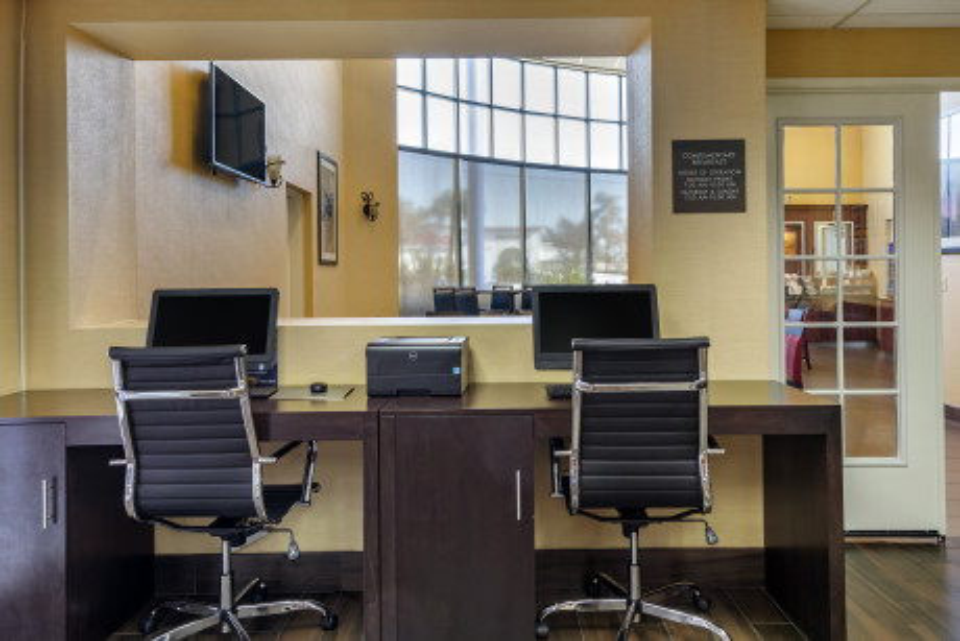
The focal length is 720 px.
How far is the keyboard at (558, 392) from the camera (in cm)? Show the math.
Edges: (545, 392), (572, 392)
Real span ≈ 9.1 cm
Span in the image = 572 - 545 = 27 px
Distance = focal length · real span / span in the image = 720 · 9.1 / 27 = 242.7 cm
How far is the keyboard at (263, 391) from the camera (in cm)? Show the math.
Edges: (248, 390), (277, 391)
Real span ≈ 10.4 cm
Span in the image = √((277 - 248)² + (391 - 390)²) = 29 px
Distance = focal length · real span / span in the image = 720 · 10.4 / 29 = 258.2 cm
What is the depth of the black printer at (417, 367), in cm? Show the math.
Edges: (365, 367), (468, 366)
Real span ≈ 35.7 cm
Span in the image = √((468 - 365)² + (367 - 366)²) = 103 px
Distance = focal length · real span / span in the image = 720 · 35.7 / 103 = 249.6 cm
